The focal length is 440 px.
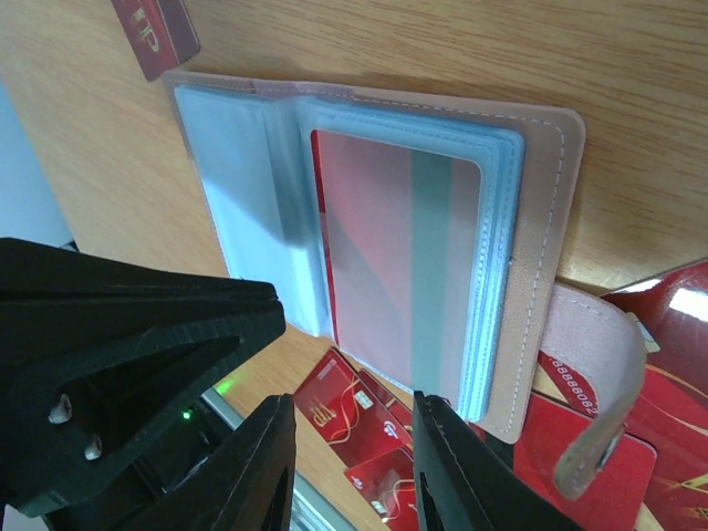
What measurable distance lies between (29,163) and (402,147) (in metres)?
0.541

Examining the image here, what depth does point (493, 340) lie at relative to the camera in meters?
0.118

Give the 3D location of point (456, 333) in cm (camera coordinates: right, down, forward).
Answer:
(3.0, 2.0, 12.5)

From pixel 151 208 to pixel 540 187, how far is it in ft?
0.807

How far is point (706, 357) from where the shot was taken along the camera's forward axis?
0.090m

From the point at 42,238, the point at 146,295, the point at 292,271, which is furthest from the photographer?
the point at 42,238

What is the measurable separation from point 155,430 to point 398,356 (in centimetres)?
7.9

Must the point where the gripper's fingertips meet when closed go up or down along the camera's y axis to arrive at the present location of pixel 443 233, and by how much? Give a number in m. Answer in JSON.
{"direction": "up", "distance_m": 0.041}

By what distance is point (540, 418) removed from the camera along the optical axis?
0.131m

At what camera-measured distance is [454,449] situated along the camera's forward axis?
6.7cm

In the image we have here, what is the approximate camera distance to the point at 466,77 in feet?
0.319

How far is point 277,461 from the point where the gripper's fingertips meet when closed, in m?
0.021

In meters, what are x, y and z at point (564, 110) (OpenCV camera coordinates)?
(0.043, -0.030, 0.086)

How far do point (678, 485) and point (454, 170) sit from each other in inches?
3.86

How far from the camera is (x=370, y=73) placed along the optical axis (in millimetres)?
114

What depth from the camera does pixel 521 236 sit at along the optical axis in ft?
0.334

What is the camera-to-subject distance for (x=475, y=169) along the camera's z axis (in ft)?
0.318

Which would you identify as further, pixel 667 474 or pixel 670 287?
pixel 667 474

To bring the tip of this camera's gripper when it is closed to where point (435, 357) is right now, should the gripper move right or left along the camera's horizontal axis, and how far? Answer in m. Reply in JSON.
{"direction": "right", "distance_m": 0.026}

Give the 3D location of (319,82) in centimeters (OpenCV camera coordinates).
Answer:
(-0.9, -5.3, 12.7)

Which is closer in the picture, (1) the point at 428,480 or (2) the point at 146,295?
(1) the point at 428,480

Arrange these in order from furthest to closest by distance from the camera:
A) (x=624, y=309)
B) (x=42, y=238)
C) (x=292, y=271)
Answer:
1. (x=42, y=238)
2. (x=292, y=271)
3. (x=624, y=309)

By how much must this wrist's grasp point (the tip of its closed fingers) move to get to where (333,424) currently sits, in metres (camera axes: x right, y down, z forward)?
(-0.010, 0.055, 0.143)

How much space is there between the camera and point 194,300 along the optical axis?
4.75 inches

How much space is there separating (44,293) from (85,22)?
0.571ft

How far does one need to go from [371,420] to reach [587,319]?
12.9 centimetres
